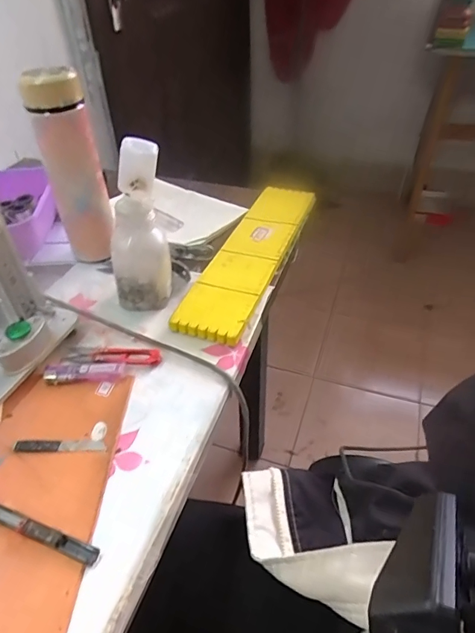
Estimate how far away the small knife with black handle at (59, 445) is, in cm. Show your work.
Opposite edges: (13, 447), (105, 445)
Actual size ~ 7.9 cm
Apparent size = sqrt((105 - 13)**2 + (447 - 445)**2) = 92 px
Focal length ~ 430 px
Distance from the camera = focal length * actual size / apparent size = 430 * 7.9 / 92 = 36.9 cm
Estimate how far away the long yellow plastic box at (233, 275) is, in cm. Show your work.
Opposite edges: (289, 189), (199, 338)
Actual size ~ 23.2 cm
Apparent size = sqrt((289 - 199)**2 + (338 - 189)**2) = 174 px
Distance from the camera = focal length * actual size / apparent size = 430 * 23.2 / 174 = 57.3 cm
